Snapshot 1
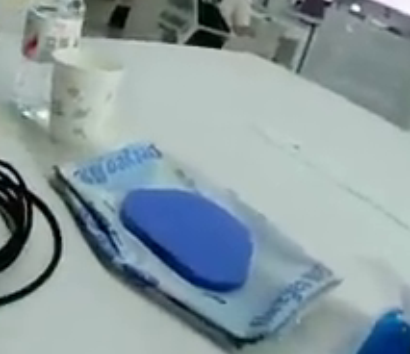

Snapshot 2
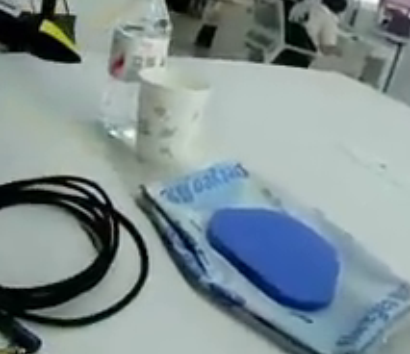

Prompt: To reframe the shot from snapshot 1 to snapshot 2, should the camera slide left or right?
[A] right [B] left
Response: [B]

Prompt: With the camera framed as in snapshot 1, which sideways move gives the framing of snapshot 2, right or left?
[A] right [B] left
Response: [B]

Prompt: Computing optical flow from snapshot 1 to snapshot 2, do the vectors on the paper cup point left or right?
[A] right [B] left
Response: [A]

